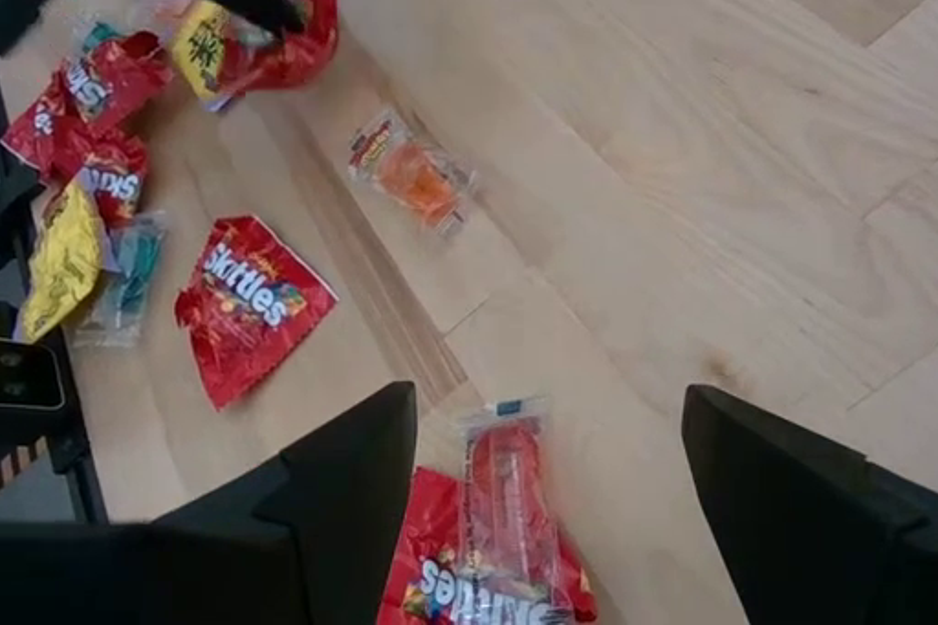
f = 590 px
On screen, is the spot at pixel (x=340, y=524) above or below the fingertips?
below

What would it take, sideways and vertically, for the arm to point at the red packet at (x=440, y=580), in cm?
left by 2.9, down by 10.4

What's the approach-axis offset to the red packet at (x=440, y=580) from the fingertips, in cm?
5.9

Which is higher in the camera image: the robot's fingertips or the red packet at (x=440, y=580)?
the robot's fingertips

